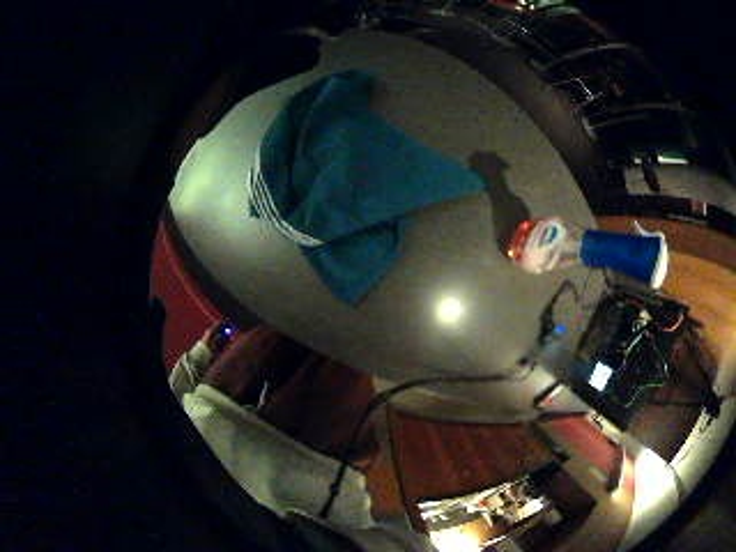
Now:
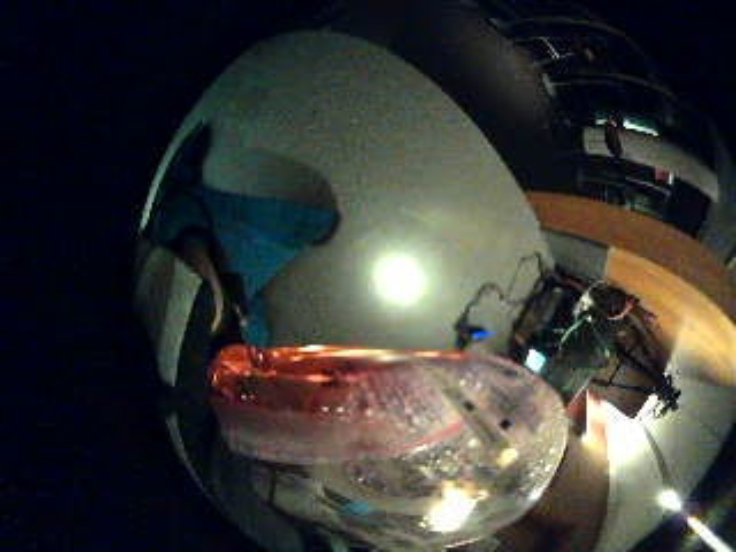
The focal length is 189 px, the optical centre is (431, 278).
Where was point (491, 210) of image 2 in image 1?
[576, 224]
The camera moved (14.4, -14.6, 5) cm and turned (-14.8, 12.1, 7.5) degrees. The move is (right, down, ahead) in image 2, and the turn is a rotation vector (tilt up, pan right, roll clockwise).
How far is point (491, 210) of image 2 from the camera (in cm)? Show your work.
Match in image 1: (576, 224)
Lens distortion: too large to triangulate
Depth: about 32.6 cm
